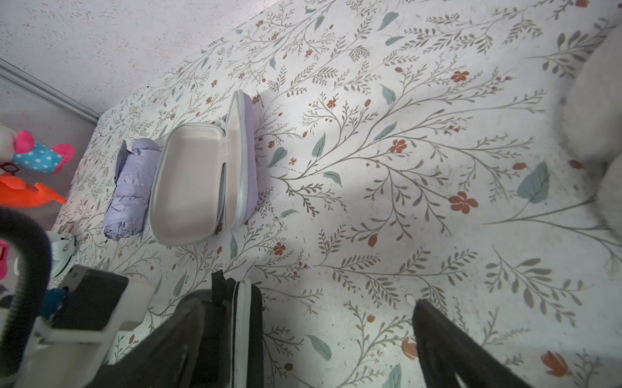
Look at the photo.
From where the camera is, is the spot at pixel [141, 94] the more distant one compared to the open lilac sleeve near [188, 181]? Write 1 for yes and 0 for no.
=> 1
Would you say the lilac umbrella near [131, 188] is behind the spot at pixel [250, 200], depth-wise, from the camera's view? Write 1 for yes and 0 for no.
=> 1
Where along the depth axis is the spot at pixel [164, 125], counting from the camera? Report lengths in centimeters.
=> The camera is 46.9 cm from the spot at pixel [164, 125].
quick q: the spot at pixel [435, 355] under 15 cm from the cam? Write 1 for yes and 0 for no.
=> 1
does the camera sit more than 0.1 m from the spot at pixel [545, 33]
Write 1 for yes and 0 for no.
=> 1
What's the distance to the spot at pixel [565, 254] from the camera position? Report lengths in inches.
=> Maybe 5.9 in.
